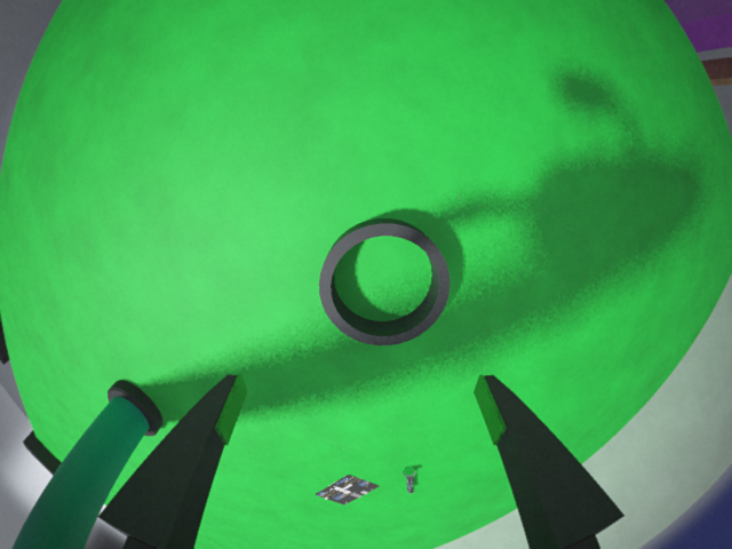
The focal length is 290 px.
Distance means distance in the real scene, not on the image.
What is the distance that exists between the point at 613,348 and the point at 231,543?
0.921m

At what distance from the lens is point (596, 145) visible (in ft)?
0.605

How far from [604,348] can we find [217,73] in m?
0.470

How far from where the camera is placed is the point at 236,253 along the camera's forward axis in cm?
21.9

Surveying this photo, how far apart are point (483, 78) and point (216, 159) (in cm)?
21.2

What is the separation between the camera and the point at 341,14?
0.156 metres

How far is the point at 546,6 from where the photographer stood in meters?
0.142

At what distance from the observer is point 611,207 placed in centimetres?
20.2

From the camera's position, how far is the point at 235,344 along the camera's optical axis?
0.248 m

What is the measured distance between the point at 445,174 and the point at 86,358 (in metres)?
0.497

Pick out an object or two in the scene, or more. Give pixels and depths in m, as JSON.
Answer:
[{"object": "card", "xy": [347, 490], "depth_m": 0.330}, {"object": "bolt", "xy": [410, 476], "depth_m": 0.296}]

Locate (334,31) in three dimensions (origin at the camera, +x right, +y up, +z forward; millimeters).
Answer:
(-23, 178, 162)

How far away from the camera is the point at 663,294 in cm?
23.4

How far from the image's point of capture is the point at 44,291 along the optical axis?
0.233m

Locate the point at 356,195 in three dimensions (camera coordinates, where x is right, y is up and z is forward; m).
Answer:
(-0.007, 0.057, 0.205)

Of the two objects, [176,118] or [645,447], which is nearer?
[176,118]

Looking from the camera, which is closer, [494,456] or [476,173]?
[476,173]

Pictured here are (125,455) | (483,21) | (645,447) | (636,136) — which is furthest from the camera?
(645,447)
